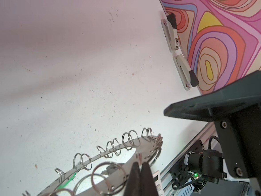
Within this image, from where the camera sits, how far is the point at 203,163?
1.525 ft

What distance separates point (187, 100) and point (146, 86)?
1.474 feet

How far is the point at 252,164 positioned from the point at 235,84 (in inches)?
2.87

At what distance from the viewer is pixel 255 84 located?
10.2 centimetres

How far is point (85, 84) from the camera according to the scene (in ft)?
1.46

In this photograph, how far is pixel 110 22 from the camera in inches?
20.80

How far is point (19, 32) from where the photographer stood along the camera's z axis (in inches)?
15.32

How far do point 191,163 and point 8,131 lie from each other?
1.722 ft

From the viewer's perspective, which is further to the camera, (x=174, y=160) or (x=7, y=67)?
(x=174, y=160)

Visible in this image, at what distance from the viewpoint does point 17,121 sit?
0.36m

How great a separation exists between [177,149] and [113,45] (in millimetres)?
426

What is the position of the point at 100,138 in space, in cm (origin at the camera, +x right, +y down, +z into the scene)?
(-8.3, 10.5, 43.6)

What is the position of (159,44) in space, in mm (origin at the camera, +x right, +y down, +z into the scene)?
(129, -218, 626)

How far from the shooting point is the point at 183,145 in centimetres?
57.8

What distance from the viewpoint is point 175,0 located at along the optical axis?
705 millimetres

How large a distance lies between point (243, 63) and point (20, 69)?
0.76 meters

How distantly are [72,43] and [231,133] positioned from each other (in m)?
0.45

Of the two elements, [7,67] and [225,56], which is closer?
[7,67]

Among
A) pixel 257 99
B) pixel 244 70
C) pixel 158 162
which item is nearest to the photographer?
pixel 257 99

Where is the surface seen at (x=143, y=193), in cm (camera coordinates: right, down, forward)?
(0.6, 4.0, 7.0)

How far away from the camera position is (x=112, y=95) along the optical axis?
1.565ft

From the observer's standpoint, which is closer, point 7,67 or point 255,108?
point 255,108

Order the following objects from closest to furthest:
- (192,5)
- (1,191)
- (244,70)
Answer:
(1,191) → (244,70) → (192,5)
